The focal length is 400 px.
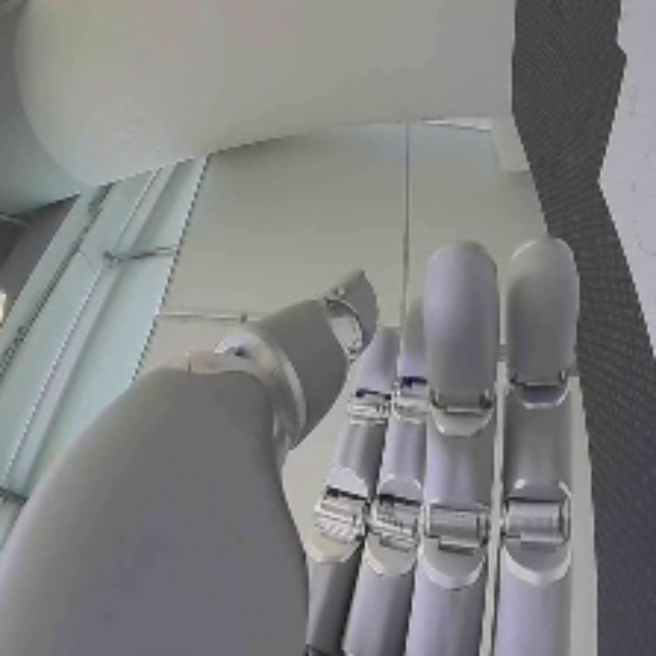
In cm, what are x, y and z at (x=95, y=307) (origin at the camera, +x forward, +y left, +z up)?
(180.5, 115.4, 12.2)

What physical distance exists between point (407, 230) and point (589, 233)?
1.102 metres

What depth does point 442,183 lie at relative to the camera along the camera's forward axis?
158.6 centimetres

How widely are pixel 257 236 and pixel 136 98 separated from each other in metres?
0.621

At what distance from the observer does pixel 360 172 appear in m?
1.697

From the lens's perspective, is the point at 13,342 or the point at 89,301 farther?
the point at 89,301

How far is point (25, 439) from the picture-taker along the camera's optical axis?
55.17 inches

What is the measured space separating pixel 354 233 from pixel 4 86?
57.44 inches

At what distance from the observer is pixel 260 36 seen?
43.54 inches

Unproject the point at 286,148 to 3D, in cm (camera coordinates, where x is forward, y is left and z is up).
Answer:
(188.1, 18.0, 69.2)

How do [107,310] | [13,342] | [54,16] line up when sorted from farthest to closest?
[107,310], [13,342], [54,16]

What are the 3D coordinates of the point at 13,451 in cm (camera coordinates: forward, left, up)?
(134.0, 135.1, -37.5)

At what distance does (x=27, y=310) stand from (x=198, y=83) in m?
1.081

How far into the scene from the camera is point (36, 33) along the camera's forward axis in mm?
1087

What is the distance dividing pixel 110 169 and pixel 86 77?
1.093 feet

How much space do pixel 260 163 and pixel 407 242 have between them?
0.826 metres

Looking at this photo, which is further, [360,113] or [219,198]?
[219,198]

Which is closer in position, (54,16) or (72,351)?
(54,16)

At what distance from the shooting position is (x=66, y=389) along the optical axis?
5.110 feet

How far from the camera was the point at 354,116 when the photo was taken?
1.239 meters

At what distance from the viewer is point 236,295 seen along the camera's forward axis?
1.434 meters

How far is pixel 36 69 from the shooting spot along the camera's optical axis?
1.160 meters

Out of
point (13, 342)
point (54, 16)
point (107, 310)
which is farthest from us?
point (107, 310)
